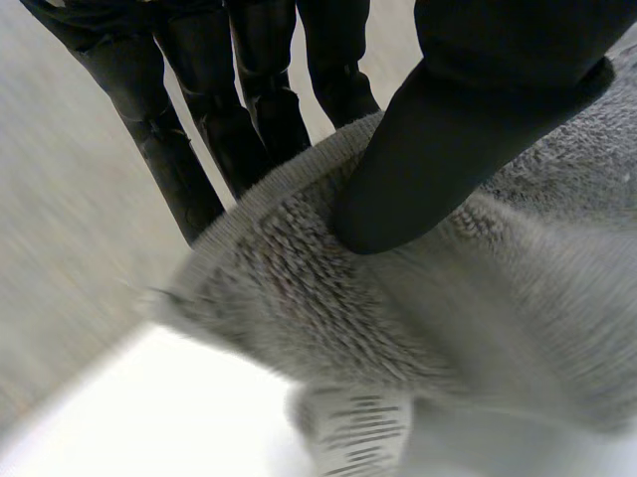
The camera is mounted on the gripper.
<question>Please estimate how far the spot at pixel x=65, y=281 lies from the spot at pixel x=71, y=149. Report lengths in cm.</question>
<answer>20.7 cm</answer>
<question>Find the distance between the spot at pixel x=80, y=156 and the camera. Report lengths in cm.</question>
<answer>60.6 cm</answer>
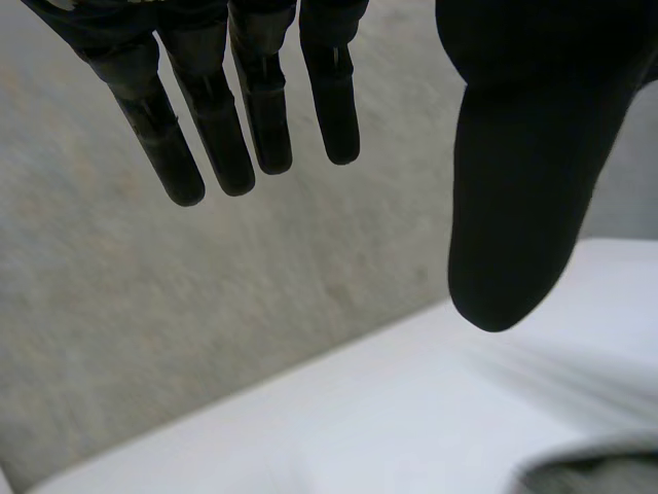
<question>Please estimate how far the spot at pixel x=282, y=416 lies from the spot at pixel x=277, y=455. Report lengths in cm.</question>
<answer>8.7 cm</answer>
<question>Find the distance between the spot at pixel x=266, y=271 and the camera. Report lengths in cm.</question>
<answer>72.6 cm</answer>
